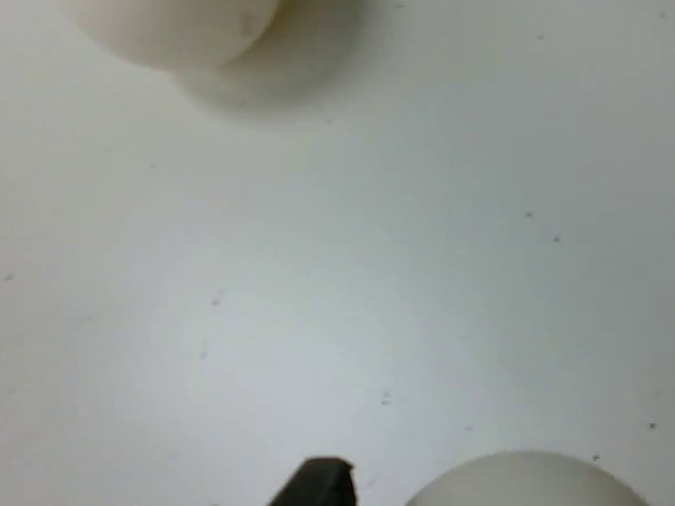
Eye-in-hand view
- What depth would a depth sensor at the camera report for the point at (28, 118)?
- 21.6 centimeters.
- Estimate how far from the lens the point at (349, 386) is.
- 17.8 centimeters.
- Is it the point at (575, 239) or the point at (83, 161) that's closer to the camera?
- The point at (575, 239).
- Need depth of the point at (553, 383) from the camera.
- 16.6 centimeters.
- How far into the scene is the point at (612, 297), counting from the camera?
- 16.7 centimeters.
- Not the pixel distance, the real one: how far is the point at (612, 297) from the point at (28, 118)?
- 12.3 centimeters.
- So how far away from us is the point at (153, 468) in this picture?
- 18.5 centimeters.
